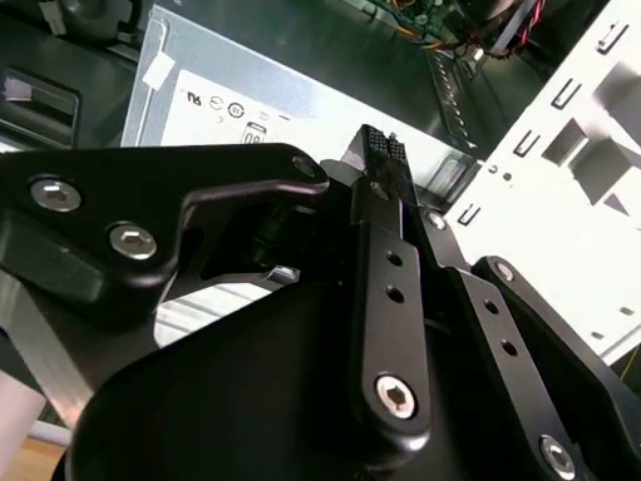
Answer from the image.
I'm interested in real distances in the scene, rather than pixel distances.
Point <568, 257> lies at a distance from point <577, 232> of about 3 centimeters.
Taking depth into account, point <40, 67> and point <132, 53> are 6 centimeters apart.
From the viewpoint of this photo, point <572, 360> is 10 centimeters away.
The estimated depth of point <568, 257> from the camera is 43 centimeters.
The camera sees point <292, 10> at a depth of 25 centimeters.
